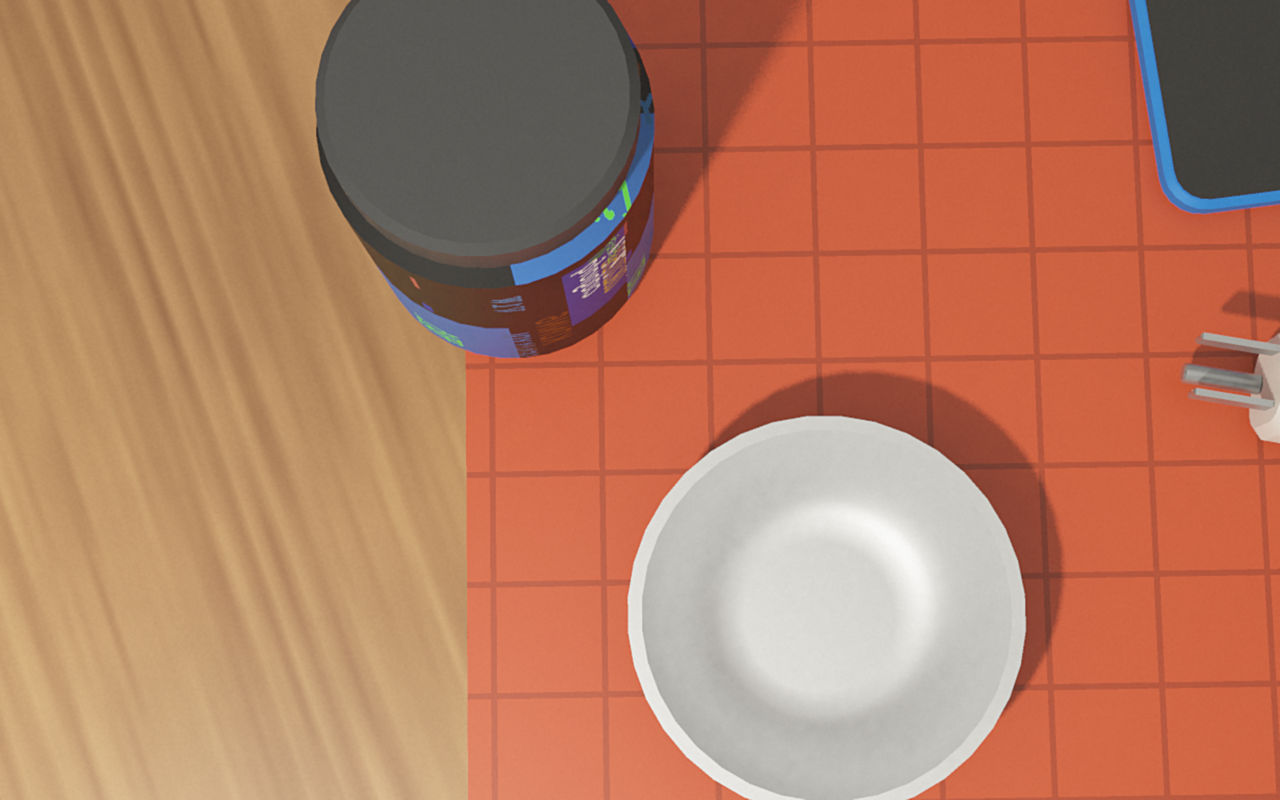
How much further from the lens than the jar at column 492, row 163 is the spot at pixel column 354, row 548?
about 4.1 inches

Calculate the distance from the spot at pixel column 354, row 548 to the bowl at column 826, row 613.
about 4.3 inches

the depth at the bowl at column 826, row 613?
about 19.1 inches

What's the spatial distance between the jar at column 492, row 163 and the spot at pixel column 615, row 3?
about 5.3 inches

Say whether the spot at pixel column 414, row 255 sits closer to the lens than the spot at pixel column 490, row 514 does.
yes

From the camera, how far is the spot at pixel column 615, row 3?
about 20.0 inches

